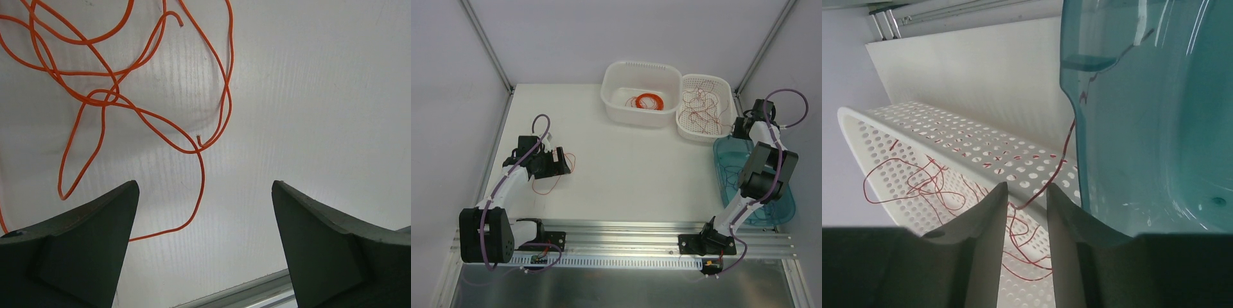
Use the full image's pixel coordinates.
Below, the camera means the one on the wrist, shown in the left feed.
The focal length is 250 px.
[INFO] the table at (x=321, y=97) depth from viewpoint (m): 0.224
[INFO] the spot at pixel (x=180, y=110) depth from viewpoint (m): 0.182
[INFO] the spot at pixel (x=30, y=77) depth from viewpoint (m): 0.143
[INFO] the spot at pixel (x=294, y=39) depth from viewpoint (m): 0.193
[INFO] the spot at pixel (x=342, y=62) depth from viewpoint (m): 0.218
[INFO] the spot at pixel (x=168, y=81) depth from viewpoint (m): 0.171
[INFO] the spot at pixel (x=82, y=245) observed depth (m): 0.085
[INFO] the spot at pixel (x=199, y=59) distance from lens (m): 0.173
